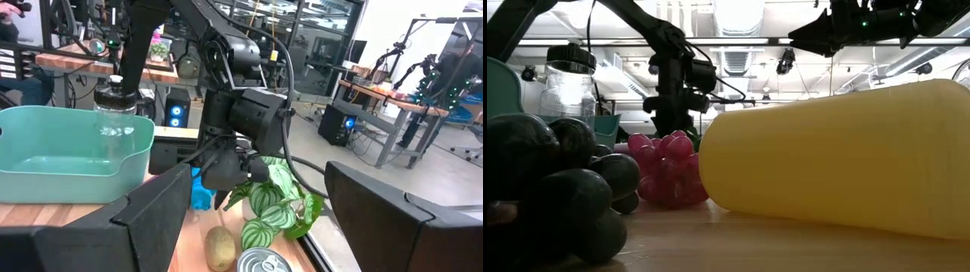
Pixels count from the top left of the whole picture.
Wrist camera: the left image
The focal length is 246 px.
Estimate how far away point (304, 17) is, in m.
4.78
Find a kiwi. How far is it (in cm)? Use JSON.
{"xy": [219, 248], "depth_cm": 37.6}
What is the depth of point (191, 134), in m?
0.81
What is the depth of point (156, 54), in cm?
186.3
